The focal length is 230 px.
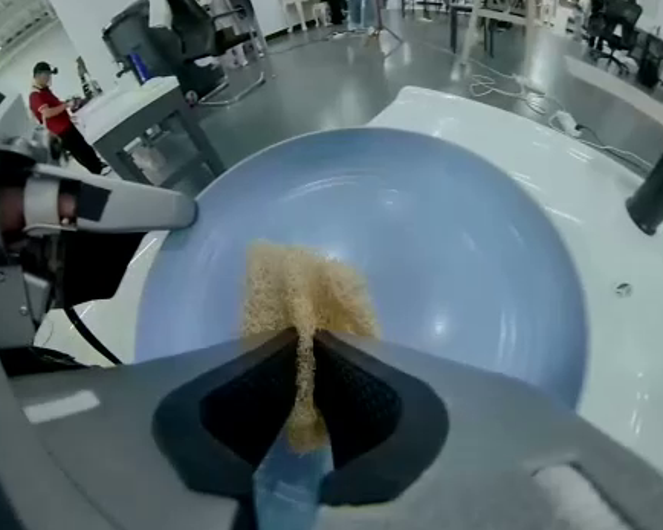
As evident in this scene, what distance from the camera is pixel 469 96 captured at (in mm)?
1043

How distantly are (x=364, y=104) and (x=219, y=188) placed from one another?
1394 mm

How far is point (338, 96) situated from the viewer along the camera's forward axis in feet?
4.154

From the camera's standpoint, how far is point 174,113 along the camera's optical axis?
646 millimetres

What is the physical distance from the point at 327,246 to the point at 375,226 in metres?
0.038

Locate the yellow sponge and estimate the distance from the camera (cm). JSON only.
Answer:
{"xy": [300, 283], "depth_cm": 11.5}

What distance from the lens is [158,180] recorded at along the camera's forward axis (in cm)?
81.4

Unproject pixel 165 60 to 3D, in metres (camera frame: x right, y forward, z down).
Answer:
(-1.290, 1.080, -1.556)

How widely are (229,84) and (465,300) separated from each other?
254.9cm

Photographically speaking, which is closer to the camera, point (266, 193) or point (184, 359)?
point (184, 359)

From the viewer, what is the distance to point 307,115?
1214mm

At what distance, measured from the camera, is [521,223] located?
0.386ft

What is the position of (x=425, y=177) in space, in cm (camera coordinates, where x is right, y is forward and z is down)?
(6.9, 15.4, -6.0)

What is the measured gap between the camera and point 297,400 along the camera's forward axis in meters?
0.112

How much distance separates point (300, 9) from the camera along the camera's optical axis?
2.238 metres

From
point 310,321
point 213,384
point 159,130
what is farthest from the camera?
point 159,130

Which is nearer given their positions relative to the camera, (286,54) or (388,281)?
(388,281)

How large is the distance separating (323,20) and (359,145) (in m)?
4.295
